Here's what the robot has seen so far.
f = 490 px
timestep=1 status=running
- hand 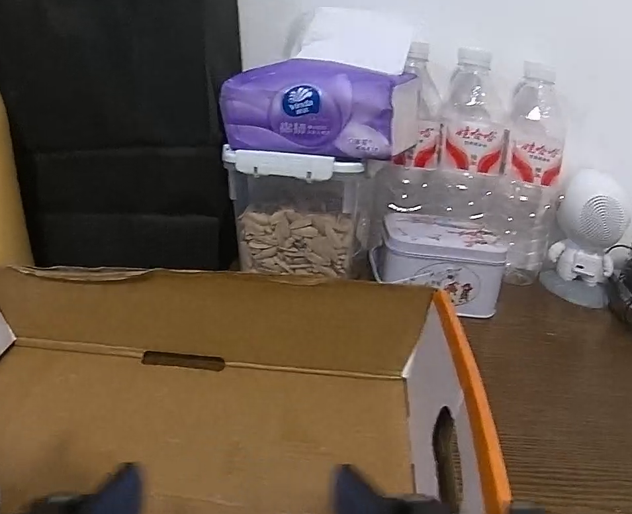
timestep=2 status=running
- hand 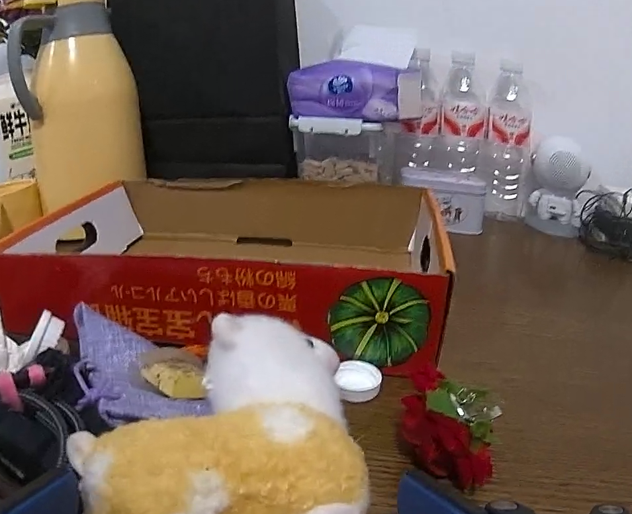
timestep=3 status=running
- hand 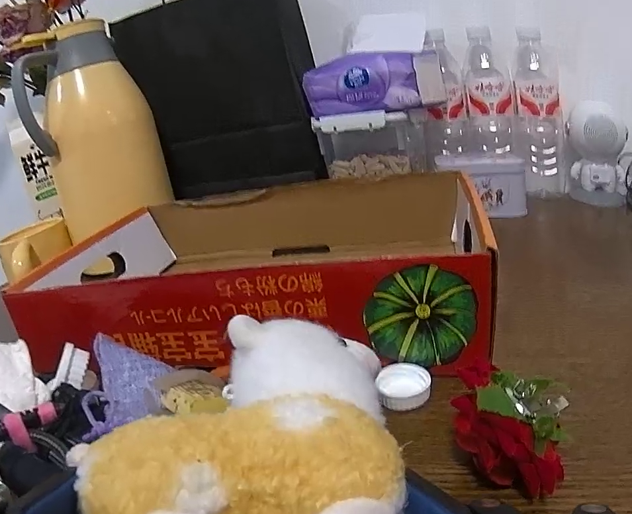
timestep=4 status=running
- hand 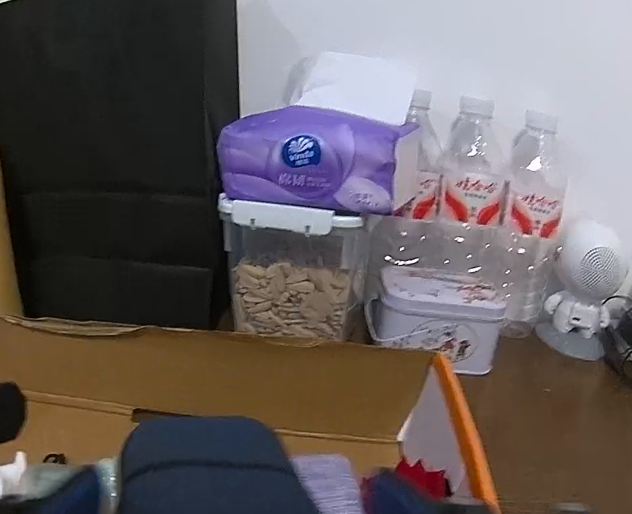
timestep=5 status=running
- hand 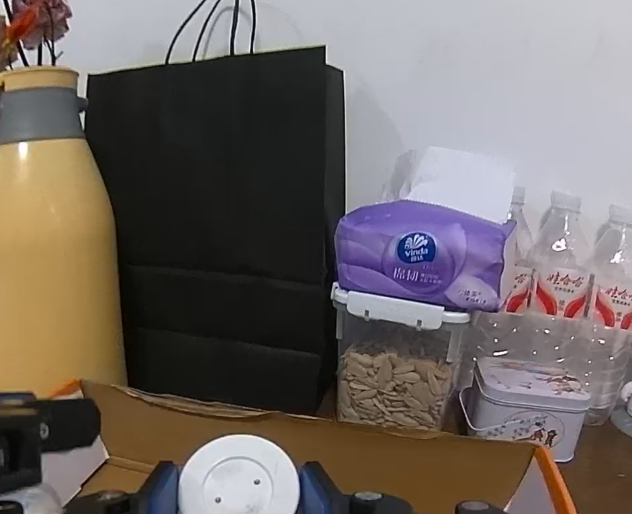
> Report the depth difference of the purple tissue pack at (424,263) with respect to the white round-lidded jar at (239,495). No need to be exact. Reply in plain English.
Behind the white round-lidded jar at (239,495), at a greater camera distance, sits the purple tissue pack at (424,263), by 25 centimeters.
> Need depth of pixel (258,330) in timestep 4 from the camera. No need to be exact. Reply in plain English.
The range from the camera to pixel (258,330) in timestep 4 is 41 centimeters.
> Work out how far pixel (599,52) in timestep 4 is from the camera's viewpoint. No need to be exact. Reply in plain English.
The distance between the camera and pixel (599,52) in timestep 4 comes out to 43 centimeters.
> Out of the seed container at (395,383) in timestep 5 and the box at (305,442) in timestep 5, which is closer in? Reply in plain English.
Of the box at (305,442) in timestep 5 and the seed container at (395,383) in timestep 5, the one nearer the lens is the box.
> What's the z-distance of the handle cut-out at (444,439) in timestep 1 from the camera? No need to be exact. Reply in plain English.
The distance between the lens and the handle cut-out at (444,439) in timestep 1 is 22 centimeters.
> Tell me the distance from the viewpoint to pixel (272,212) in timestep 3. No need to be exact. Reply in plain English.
Pixel (272,212) in timestep 3 has a depth from the camera of 49 centimeters.
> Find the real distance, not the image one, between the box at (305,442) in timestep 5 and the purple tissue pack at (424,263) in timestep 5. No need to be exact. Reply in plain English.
Going straight from the box at (305,442) in timestep 5 to the purple tissue pack at (424,263) in timestep 5 covers 16 centimeters.
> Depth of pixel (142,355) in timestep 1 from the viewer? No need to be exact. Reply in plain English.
The estimated depth of pixel (142,355) in timestep 1 from the camera is 33 centimeters.
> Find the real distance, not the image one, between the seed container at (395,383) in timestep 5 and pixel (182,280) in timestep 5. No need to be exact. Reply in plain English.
Taking depth into account, the seed container at (395,383) in timestep 5 and pixel (182,280) in timestep 5 are 22 centimeters apart.
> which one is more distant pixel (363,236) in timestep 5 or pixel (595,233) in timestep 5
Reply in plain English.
In terms of distance to the camera, between pixel (363,236) in timestep 5 and pixel (595,233) in timestep 5 the larger belongs to pixel (595,233) in timestep 5.
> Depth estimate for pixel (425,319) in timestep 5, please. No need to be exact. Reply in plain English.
Pixel (425,319) in timestep 5 is at a depth of 37 centimeters.
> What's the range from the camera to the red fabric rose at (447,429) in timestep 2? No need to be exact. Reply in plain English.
The estimated depth of the red fabric rose at (447,429) in timestep 2 from the camera is 20 centimeters.
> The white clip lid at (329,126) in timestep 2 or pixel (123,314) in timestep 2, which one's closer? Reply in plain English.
Measured from the camera, the closer of pixel (123,314) in timestep 2 and the white clip lid at (329,126) in timestep 2 is pixel (123,314) in timestep 2.
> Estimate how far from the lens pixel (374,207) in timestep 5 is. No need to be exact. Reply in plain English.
The distance between the camera and pixel (374,207) in timestep 5 comes out to 42 centimeters.
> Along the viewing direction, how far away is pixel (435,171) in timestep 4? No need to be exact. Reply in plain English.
The z-distance from the camera to pixel (435,171) in timestep 4 is 45 centimeters.
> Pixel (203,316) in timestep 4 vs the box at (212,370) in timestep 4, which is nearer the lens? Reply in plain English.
Depth-wise, of pixel (203,316) in timestep 4 and the box at (212,370) in timestep 4, the nearer is the box at (212,370) in timestep 4.
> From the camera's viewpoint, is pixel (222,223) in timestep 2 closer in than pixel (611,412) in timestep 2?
no
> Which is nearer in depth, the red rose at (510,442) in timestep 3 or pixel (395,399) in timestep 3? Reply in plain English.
Of the red rose at (510,442) in timestep 3 and pixel (395,399) in timestep 3, the shallower in depth is the red rose at (510,442) in timestep 3.
